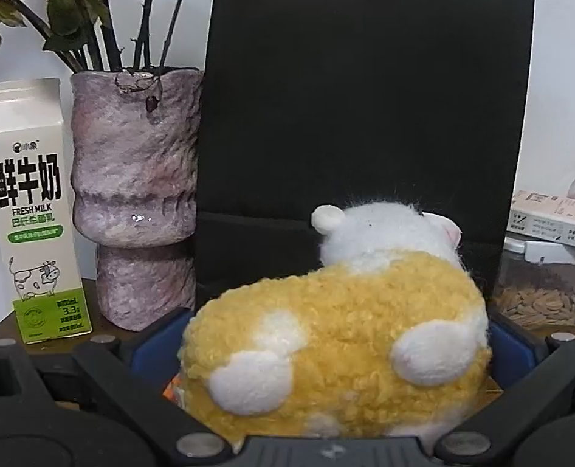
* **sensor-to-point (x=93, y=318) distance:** 42.8 cm
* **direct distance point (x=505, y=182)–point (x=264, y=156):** 19.1 cm
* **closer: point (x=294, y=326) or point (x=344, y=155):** Point (x=294, y=326)
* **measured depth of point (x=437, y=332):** 10.7 cm
